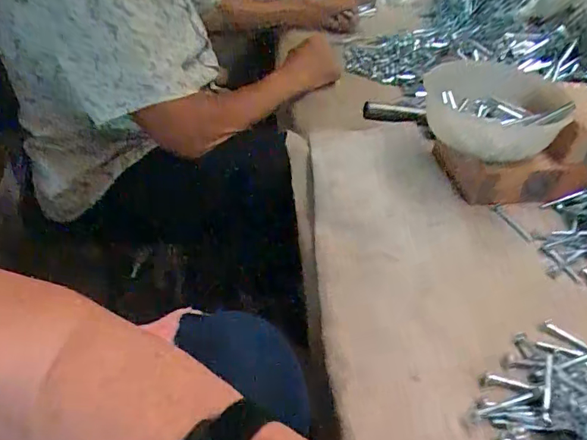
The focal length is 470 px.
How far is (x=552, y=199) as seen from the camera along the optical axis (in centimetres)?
53.4

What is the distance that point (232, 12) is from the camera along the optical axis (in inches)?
36.56

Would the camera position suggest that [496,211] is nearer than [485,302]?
No

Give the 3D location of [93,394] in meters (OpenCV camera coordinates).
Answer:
(-0.102, 0.089, 0.245)

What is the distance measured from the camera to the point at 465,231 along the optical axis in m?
0.491

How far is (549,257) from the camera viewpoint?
477 millimetres

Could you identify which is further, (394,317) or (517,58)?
(517,58)

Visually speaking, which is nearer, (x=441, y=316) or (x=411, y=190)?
(x=441, y=316)

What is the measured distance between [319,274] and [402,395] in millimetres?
122

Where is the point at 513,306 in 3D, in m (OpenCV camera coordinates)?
(0.197, 0.077, 0.415)

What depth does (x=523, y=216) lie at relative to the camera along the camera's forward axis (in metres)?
0.525

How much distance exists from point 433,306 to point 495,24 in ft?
2.655

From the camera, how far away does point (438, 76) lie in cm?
54.0

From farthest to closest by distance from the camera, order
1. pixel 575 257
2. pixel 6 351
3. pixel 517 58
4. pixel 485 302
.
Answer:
pixel 517 58 > pixel 575 257 > pixel 485 302 > pixel 6 351

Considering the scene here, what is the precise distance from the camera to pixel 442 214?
500 millimetres

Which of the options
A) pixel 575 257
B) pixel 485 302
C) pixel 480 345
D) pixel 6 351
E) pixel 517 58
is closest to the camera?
pixel 6 351

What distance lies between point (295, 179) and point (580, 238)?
1.025 feet

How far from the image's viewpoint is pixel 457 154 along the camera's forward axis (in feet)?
1.705

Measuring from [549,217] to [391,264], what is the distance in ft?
0.701

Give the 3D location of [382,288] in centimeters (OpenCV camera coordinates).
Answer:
(8.1, 6.1, 42.3)

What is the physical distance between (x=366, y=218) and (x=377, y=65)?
0.444m

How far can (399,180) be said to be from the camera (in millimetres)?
530

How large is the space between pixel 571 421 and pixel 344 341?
0.162 meters
